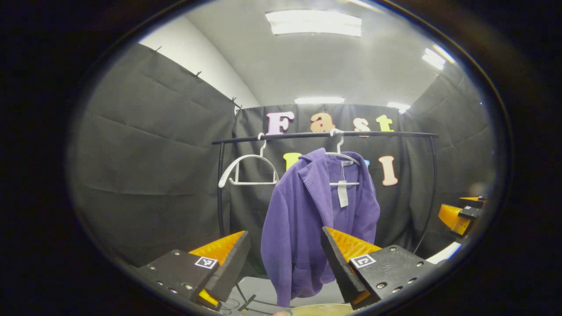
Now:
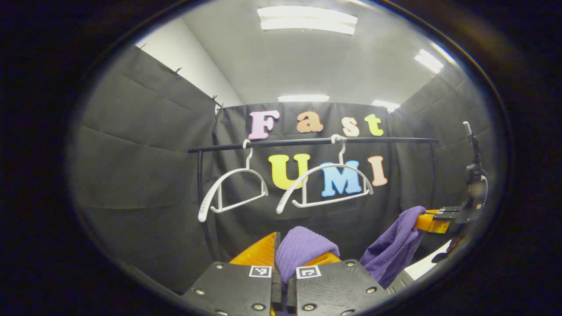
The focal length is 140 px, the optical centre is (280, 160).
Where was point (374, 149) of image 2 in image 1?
[385, 149]
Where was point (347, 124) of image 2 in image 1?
[359, 124]
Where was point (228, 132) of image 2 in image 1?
[247, 131]
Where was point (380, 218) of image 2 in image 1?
[388, 217]
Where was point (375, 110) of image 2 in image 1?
[387, 111]
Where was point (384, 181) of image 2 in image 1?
[395, 180]
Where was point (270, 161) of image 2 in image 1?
[284, 158]
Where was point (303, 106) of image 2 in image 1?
[316, 107]
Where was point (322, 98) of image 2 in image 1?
[338, 100]
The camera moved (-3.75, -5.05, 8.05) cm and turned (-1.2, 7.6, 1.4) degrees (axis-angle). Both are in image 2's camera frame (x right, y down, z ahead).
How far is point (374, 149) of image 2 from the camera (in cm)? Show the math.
Match in image 1: (385, 149)
Lens distortion: too large to triangulate
Depth by eye ≈ 98.5 cm
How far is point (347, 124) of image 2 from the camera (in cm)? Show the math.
Match in image 1: (359, 124)
Lens distortion: too large to triangulate
Depth by eye ≈ 112.0 cm
